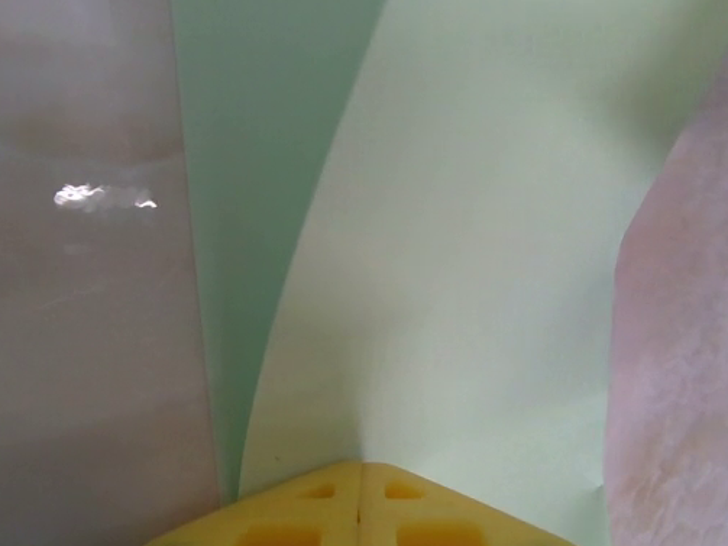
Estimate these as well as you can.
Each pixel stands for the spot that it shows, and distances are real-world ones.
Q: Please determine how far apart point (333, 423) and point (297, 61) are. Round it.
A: 2 inches
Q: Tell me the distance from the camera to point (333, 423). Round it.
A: 3 inches
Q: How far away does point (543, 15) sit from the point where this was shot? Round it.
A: 4 inches
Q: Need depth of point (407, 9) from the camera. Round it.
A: 3 inches
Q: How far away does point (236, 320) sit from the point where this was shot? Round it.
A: 3 inches
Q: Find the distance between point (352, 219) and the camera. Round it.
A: 3 inches
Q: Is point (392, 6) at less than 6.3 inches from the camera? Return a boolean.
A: True
